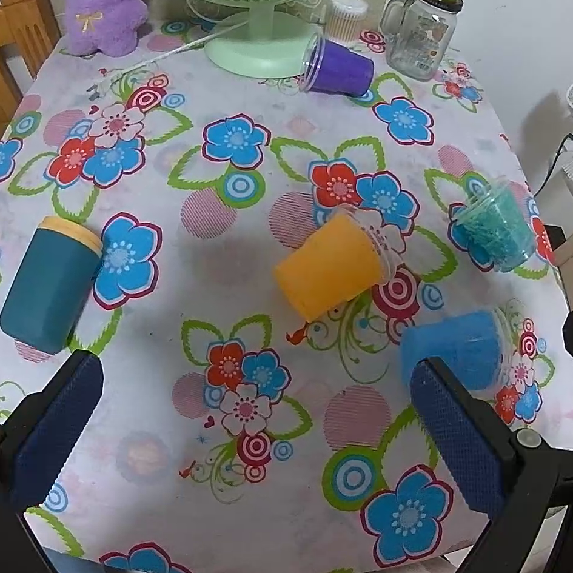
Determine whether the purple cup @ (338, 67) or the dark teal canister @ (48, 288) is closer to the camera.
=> dark teal canister
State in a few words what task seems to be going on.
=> Picking up the scattered cups
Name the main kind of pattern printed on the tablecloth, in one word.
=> Floral
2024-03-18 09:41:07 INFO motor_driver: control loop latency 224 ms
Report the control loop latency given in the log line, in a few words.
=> 224 ms
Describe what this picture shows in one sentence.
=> A robot gripper's two dark fingers reach over a table with a patterned cloth, where several colourful cups lie on their sides near a teal canister, a glass jar and a purple plush toy.
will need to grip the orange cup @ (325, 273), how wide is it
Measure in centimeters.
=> 8.1
